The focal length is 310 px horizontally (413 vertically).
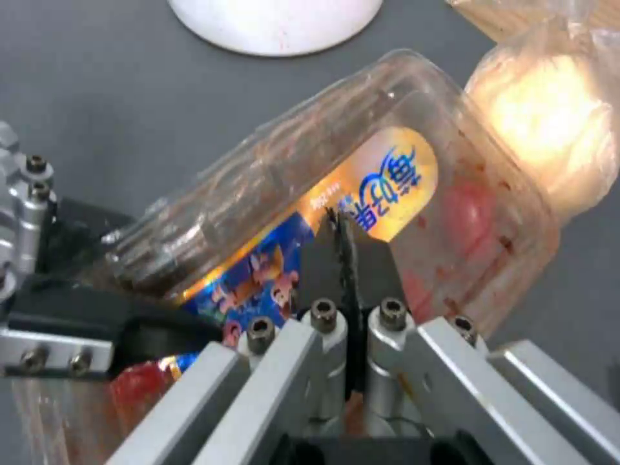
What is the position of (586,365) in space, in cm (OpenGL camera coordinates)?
(12.5, -4.5, -14.2)

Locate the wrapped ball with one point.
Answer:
(549,123)

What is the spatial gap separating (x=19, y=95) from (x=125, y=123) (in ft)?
0.28

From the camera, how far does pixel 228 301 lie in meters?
0.14

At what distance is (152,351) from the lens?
113mm

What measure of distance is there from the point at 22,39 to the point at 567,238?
15.50 inches

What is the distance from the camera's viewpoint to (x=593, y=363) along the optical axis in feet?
0.47

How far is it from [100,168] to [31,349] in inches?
4.78

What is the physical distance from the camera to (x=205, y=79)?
222mm

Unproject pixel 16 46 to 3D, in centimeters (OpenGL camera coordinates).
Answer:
(-23.0, 11.0, -24.3)

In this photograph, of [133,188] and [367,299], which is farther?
[133,188]

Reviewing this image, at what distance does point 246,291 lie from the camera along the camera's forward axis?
139 millimetres

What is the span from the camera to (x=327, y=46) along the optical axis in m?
0.23

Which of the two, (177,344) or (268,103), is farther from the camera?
(268,103)

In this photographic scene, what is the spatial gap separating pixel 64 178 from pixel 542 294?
271mm

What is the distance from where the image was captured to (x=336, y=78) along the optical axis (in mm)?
222

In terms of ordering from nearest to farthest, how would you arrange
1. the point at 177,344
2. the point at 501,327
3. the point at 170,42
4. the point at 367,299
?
the point at 367,299, the point at 177,344, the point at 501,327, the point at 170,42

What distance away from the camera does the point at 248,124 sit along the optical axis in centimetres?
20.4

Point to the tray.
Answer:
[270, 175]
